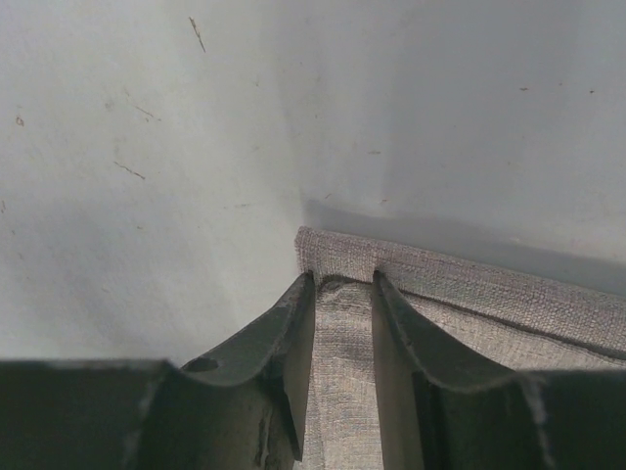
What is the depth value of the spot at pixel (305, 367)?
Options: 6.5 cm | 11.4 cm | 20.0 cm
11.4 cm
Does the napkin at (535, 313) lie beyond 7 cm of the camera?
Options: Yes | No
Yes
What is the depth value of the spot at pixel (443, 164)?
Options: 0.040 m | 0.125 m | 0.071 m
0.125 m
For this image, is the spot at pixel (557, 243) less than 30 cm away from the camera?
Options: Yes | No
Yes
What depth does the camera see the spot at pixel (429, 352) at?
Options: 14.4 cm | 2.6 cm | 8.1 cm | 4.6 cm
8.1 cm
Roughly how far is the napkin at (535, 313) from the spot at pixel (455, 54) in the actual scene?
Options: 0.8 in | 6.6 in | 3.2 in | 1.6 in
3.2 in
